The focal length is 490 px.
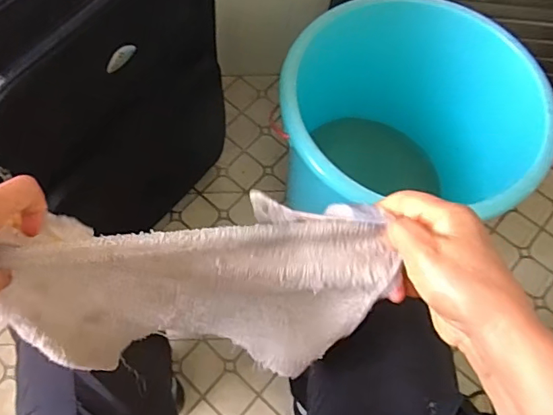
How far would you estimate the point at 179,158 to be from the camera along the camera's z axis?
2.599 feet

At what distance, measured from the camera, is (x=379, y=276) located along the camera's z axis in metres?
0.363

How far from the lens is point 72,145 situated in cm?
54.5

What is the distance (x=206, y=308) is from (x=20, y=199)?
0.688 feet

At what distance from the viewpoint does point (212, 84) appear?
771mm

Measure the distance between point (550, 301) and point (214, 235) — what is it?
0.904 metres

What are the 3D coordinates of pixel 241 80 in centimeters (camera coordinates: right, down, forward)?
(-8.5, -30.1, 116.4)

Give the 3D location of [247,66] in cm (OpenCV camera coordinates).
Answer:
(-6.3, -29.1, 101.5)

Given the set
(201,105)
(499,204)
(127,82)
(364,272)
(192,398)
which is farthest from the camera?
(192,398)

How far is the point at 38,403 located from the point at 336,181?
0.453m

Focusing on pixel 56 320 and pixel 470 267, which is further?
pixel 56 320

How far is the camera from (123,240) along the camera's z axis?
32.1cm

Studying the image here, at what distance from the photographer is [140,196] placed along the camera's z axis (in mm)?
739

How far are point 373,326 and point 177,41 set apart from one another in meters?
0.421

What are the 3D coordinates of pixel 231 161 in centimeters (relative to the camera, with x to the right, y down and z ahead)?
(-10.0, -10.1, 107.5)

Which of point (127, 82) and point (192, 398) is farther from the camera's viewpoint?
point (192, 398)

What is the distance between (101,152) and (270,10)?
50.4cm

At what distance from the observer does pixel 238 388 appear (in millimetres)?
900

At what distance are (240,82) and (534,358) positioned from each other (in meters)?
0.973

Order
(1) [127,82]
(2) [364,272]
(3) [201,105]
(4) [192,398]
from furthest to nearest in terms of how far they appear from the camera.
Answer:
(4) [192,398], (3) [201,105], (1) [127,82], (2) [364,272]

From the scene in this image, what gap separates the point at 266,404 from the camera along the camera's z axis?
0.893 metres

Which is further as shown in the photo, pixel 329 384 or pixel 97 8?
pixel 329 384

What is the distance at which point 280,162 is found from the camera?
3.544ft
